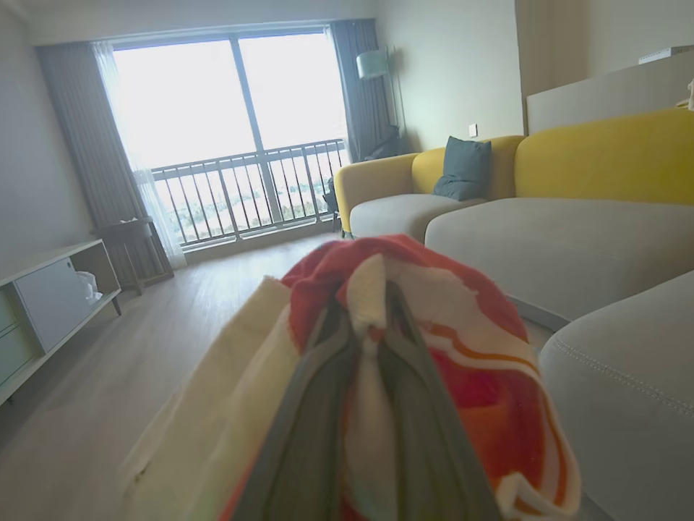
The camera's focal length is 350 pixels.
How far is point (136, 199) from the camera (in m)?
2.846
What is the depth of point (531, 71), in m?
2.005
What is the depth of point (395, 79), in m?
3.224
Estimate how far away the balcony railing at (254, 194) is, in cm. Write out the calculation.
Real size ≈ 75.6 cm
Edges: (248, 153), (260, 230)
Apparent size = √((260 - 248)² + (230 - 153)²) = 78 px
Distance from the camera = focal length × real size / apparent size = 350 × 75.6 / 78 = 339.2 cm
